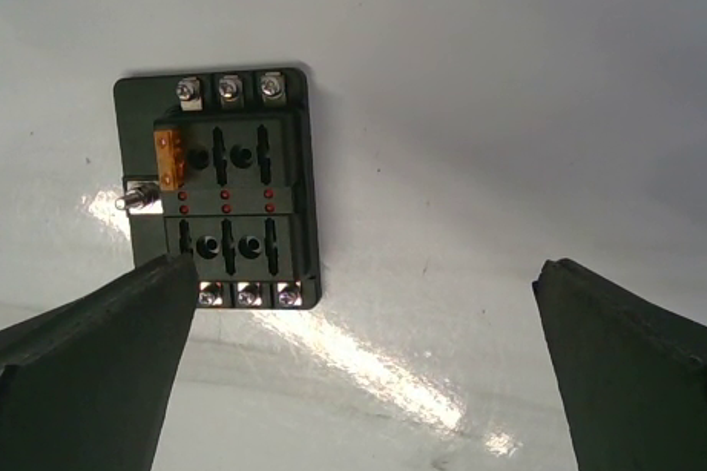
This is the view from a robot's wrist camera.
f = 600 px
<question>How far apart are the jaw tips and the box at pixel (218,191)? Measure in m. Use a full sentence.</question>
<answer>The distance separating the box at pixel (218,191) from the fingertips is 0.072 m.</answer>
